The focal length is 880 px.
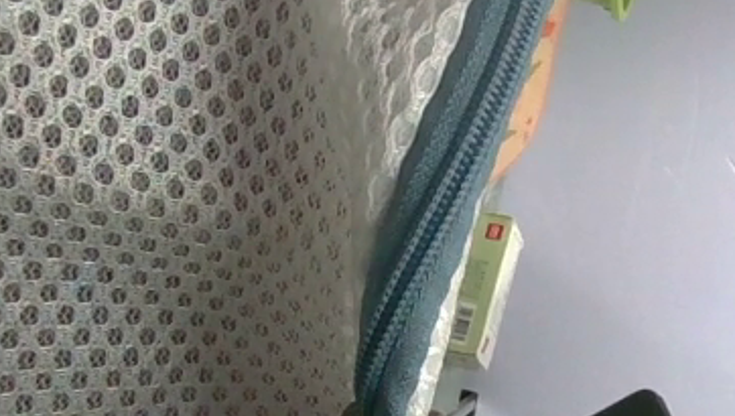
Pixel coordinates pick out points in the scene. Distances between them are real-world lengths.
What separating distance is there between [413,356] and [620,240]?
2.323 ft

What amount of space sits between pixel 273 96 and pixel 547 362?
2.306 ft

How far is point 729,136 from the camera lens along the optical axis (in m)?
0.752

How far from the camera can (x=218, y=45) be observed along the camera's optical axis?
0.459ft

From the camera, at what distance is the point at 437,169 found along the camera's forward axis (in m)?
0.110

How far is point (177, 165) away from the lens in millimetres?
143

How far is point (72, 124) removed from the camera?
0.134 m

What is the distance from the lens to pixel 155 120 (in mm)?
139

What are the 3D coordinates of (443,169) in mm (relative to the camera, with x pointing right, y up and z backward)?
(10, 5, -112)

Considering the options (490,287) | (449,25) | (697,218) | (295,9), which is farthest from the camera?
(697,218)

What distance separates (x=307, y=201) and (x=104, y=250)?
0.033m

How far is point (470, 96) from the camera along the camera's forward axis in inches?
4.43

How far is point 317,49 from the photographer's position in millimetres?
137

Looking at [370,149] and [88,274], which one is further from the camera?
[88,274]

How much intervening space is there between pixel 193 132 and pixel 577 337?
2.296ft

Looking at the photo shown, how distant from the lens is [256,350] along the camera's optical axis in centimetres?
15.4

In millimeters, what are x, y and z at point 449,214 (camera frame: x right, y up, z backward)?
(10, -1, -109)

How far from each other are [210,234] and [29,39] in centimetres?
4.0

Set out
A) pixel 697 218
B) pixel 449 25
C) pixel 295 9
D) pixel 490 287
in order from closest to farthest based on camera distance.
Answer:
pixel 449 25
pixel 295 9
pixel 490 287
pixel 697 218

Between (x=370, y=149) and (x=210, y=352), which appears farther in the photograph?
(x=210, y=352)

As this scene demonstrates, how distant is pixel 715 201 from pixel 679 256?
5.7 centimetres

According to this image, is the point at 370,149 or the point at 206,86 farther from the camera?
the point at 206,86

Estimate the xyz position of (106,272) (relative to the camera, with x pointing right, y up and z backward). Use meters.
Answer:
(-0.042, -0.011, -0.145)
